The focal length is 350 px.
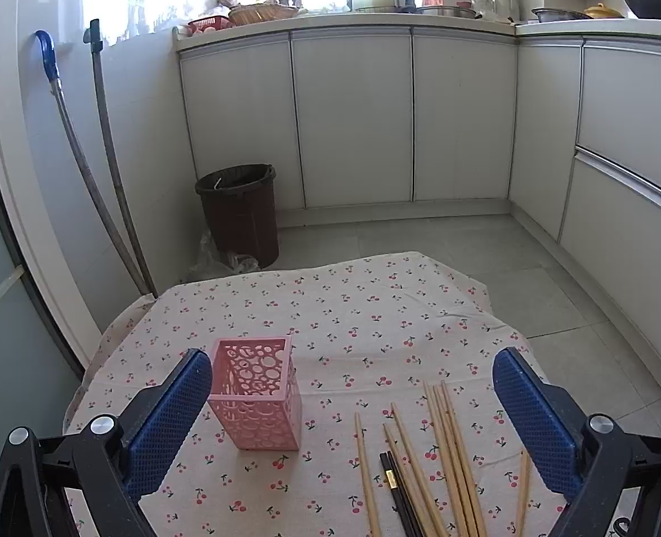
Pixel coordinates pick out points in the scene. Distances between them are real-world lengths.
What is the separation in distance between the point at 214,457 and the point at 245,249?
80.6 centimetres

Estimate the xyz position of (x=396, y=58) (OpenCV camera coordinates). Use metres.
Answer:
(0.210, -0.701, 0.995)

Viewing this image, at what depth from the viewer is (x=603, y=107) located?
0.605m

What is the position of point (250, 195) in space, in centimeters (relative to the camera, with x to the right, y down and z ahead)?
(-23.4, -21.2, 98.0)

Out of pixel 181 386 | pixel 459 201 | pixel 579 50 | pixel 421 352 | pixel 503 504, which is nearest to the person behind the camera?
pixel 181 386

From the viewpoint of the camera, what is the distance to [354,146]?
116.6 centimetres

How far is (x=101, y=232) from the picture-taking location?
659 millimetres

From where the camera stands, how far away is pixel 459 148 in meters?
1.164

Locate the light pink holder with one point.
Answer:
[256, 390]

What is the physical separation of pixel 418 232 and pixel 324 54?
2.390ft

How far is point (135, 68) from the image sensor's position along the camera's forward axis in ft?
2.427

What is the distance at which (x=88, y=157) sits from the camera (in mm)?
600

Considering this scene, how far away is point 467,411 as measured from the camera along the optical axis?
339 mm

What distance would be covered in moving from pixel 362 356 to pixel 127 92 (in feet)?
2.854

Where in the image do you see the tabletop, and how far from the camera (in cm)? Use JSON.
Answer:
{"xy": [354, 317], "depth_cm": 48.6}

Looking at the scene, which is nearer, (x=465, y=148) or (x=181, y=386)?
(x=181, y=386)

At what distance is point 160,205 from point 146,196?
0.259 feet

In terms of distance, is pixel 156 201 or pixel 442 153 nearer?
pixel 156 201

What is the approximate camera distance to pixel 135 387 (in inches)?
15.77
